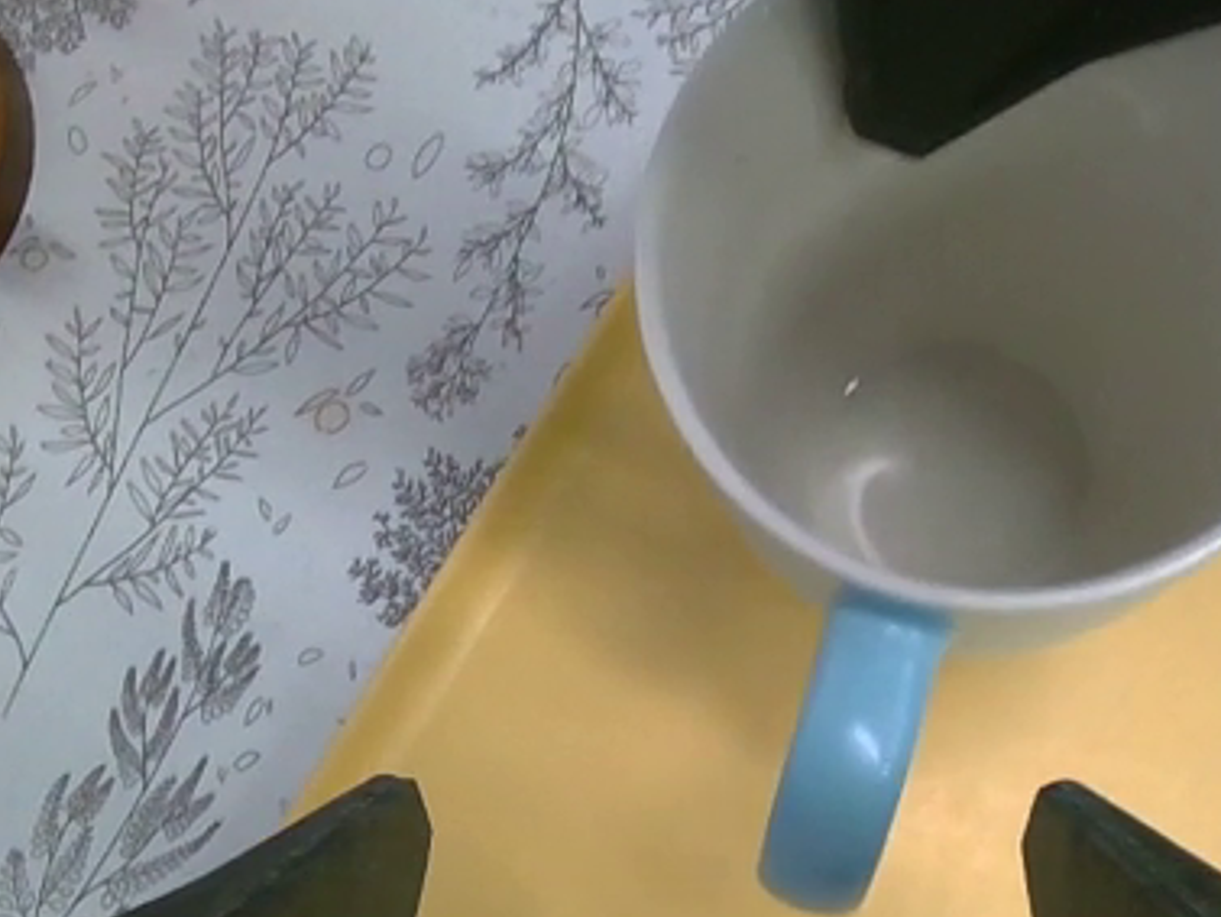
Q1. How much distance separates the camera from the cup at (x=992, y=383)?
(A) 46 centimetres
(B) 11 centimetres
(C) 23 centimetres
(D) 6 centimetres
A1. (C)

Q2. I need the length of the light blue handle.
(A) 7 centimetres
(B) 4 centimetres
(C) 5 centimetres
(D) 11 centimetres
A2. (B)

Q3. Tell me the distance from the viewpoint to the light blue handle.
(A) 6 centimetres
(B) 14 centimetres
A3. (B)

Q4. Would the light blue handle go between two walls 3 centimetres apart?
(A) Yes
(B) No
A4. (A)

